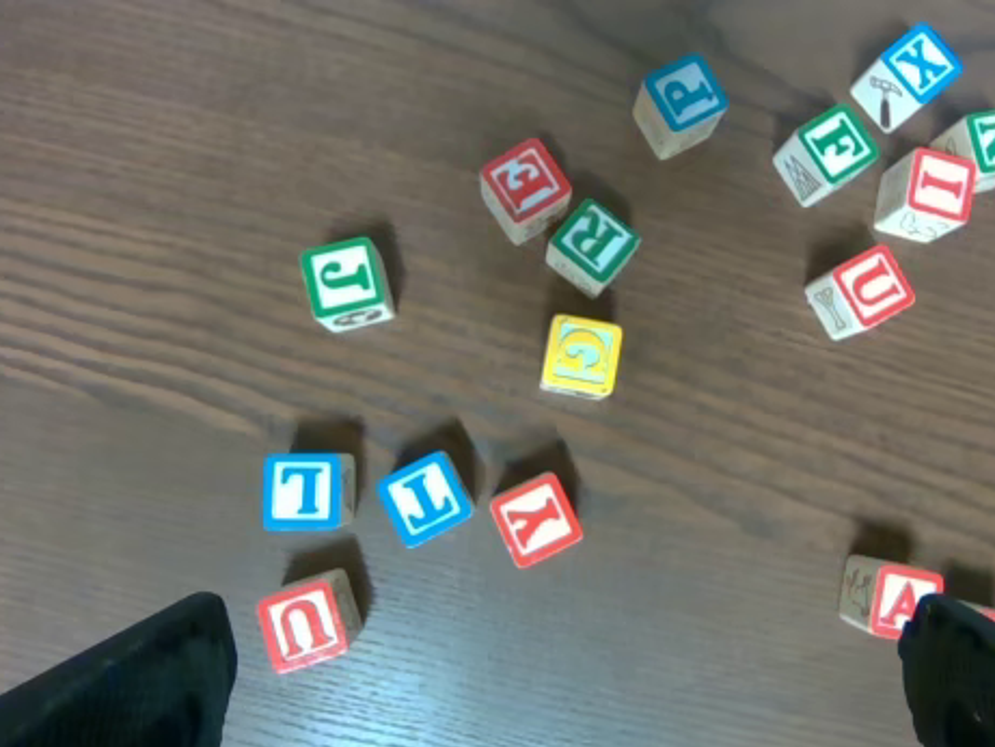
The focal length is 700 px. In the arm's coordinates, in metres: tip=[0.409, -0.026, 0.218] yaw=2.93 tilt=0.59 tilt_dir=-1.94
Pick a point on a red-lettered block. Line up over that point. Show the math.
Red-lettered block: at (536, 517)
Going straight down, the gripper lands at: (511, 530)
Gap right in the picture ≈ 0.010 m
Gap up in the picture ≈ 0.005 m
Picture right, in the arm's axes = (cos(yaw), sin(yaw)) = (cos(2.93), sin(2.93)) = (-0.978, 0.210)
Picture up, in the arm's axes = (-sin(yaw), cos(yaw)) = (-0.210, -0.978)
Move = gap right × picture right + gap up × picture up = 0.010 × (-0.978, 0.210) + 0.005 × (-0.210, -0.978) = (-0.011, -0.003) m
New position = tip + move = (0.409, -0.026) + (-0.011, -0.003) = (0.398, -0.029) m
Length of the move = √((-0.011)² + (-0.003)²) = 0.011 m
Lined up already (within 0.02 m)? 0.011 < 0.02, so yes
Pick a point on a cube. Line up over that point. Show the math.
Cube: at (918, 68)
Going straight down, the gripper lands at: (511, 530)
Gap right in the picture ≈ 0.182 m
Gap up in the picture ≈ 0.208 m
Picture right, in the arm's axes = (cos(yaw), sin(yaw)) = (cos(2.93), sin(2.93)) = (-0.978, 0.210)
Picture up, in the arm's axes = (-sin(yaw), cos(yaw)) = (-0.210, -0.978)
Move = gap right × picture right + gap up × picture up = 0.182 × (-0.978, 0.210) + 0.208 × (-0.210, -0.978) = (-0.222, -0.165) m
New position = tip + move = (0.409, -0.026) + (-0.222, -0.165) = (0.187, -0.191) m
Length of the move = √((-0.222)² + (-0.165)²) = 0.277 m
Lined up already (within 0.02 m)? 0.277 ≥ 0.02, so no
